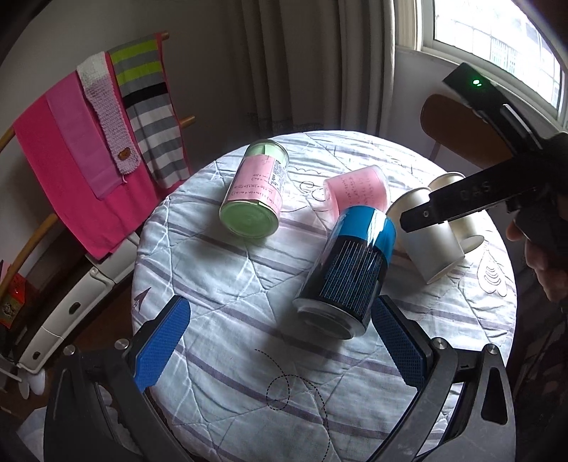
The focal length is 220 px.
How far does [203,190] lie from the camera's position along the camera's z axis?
32.7 centimetres

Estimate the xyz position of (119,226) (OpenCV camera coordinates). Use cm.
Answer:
(-71.6, -3.3, 79.6)

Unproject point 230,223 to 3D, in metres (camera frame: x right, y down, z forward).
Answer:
(-0.055, -0.012, 0.241)

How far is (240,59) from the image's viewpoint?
0.886 m

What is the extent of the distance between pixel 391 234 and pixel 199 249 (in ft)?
0.699

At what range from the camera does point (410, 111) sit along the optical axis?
2.047 ft

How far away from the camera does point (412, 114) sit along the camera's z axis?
628mm

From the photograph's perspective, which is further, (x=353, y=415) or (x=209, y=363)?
(x=209, y=363)

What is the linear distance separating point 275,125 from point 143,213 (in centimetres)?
80.9

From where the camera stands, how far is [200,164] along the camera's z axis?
1.137 meters

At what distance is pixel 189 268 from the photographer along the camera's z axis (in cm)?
23.7

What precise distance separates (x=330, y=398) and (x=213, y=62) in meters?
1.299

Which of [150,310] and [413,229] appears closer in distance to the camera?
[413,229]

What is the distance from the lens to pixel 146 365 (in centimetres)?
6.3

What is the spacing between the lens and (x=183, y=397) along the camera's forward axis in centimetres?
14.4

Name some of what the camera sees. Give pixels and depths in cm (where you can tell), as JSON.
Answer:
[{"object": "quilted striped cloth", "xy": [249, 373], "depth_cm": 16.0}, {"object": "wooden chair", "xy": [462, 128]}, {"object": "pink label", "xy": [257, 190], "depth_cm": 22.1}]

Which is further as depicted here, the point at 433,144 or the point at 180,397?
the point at 433,144

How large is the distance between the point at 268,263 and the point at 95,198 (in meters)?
0.873
